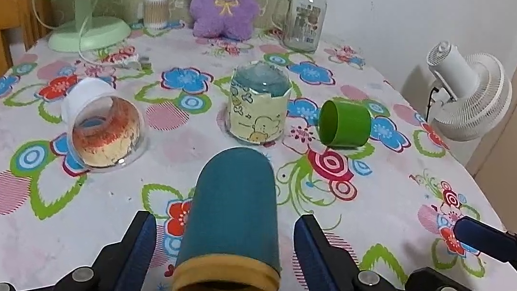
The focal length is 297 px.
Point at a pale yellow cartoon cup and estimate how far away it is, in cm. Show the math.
Location: (258, 104)
Edges: (228, 96), (287, 109)
Span in the image = √((287 − 228)² + (109 − 96)²) = 60 px
True span ≈ 6.1 cm
Depth = focal length × true span / span in the image = 297 × 6.1 / 60 = 30.2 cm
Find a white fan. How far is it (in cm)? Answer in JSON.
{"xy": [466, 92], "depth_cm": 59.9}
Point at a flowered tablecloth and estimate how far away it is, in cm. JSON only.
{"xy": [104, 204], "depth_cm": 23.7}
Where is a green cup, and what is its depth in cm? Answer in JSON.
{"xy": [343, 123], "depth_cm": 30.0}
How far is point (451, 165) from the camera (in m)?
0.328
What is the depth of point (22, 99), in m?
0.350
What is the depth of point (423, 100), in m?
0.856
